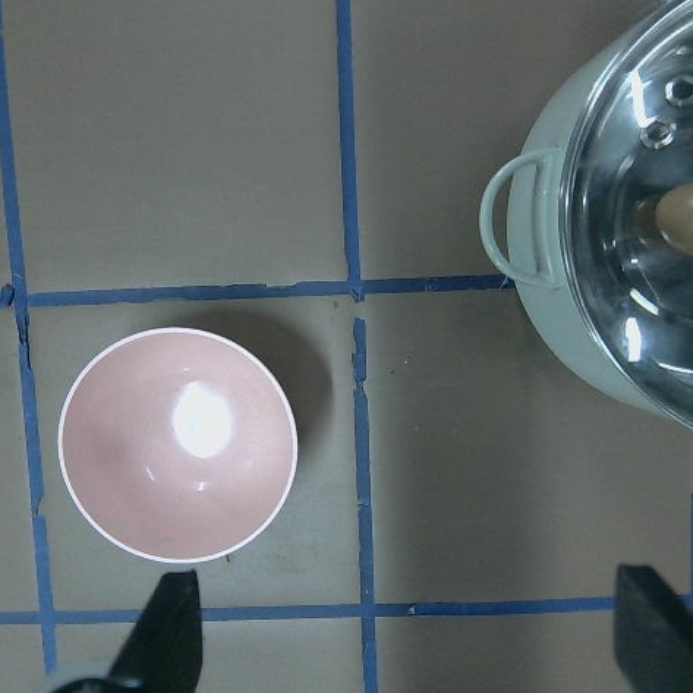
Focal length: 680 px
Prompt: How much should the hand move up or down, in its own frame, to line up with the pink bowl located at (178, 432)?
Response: 4.1 cm down.

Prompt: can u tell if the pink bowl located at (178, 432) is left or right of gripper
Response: Left.

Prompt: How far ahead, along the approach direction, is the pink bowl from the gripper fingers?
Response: About 31.5 cm.

